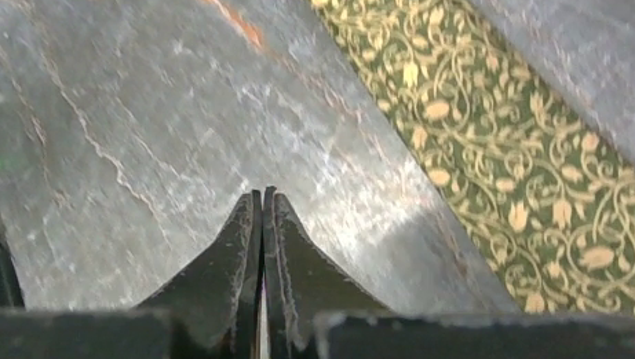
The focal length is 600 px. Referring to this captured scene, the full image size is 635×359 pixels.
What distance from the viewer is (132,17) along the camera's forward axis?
0.258m

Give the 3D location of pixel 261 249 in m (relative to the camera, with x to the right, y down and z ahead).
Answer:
(-0.010, 0.012, 0.105)

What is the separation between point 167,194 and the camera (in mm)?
242

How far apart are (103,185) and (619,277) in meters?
0.199

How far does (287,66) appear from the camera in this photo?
0.724 feet

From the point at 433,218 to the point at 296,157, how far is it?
0.054 meters

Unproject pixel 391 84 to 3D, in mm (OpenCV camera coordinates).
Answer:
(25, -32, 202)

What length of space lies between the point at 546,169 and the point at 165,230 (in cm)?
14.5

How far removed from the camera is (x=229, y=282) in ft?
0.292

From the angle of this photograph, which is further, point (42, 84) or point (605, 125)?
point (42, 84)

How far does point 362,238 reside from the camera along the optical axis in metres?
0.203

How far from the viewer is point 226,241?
109mm

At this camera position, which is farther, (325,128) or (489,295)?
(325,128)

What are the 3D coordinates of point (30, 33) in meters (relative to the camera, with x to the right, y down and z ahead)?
(-0.147, -0.075, 0.290)

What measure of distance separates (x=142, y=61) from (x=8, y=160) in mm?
97

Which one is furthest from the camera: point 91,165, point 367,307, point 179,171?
point 91,165

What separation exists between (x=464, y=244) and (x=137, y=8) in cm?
17.3

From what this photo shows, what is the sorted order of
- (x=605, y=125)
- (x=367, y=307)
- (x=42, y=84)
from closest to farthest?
(x=367, y=307) → (x=605, y=125) → (x=42, y=84)

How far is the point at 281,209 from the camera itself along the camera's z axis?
0.428ft

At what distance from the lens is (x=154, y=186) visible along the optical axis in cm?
24.6

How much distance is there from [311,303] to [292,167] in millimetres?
137

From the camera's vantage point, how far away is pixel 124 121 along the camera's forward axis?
0.839 feet

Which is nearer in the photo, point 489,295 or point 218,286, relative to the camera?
point 218,286
